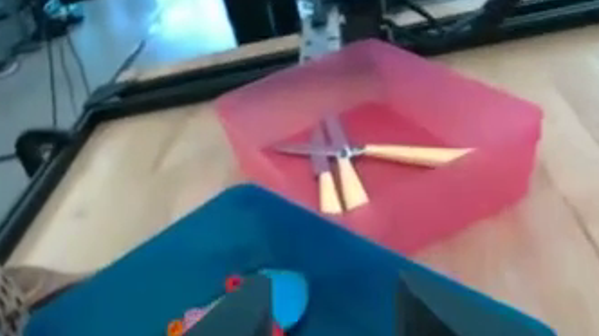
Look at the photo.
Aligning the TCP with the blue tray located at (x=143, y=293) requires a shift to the left.
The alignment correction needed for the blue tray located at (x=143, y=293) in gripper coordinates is 10.0 centimetres to the left and 14.7 centimetres down.
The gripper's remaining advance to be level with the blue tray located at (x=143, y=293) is 25.5 centimetres.
